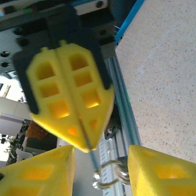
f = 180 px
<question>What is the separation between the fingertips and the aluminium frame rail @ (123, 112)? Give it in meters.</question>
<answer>Estimated at 0.389 m.</answer>
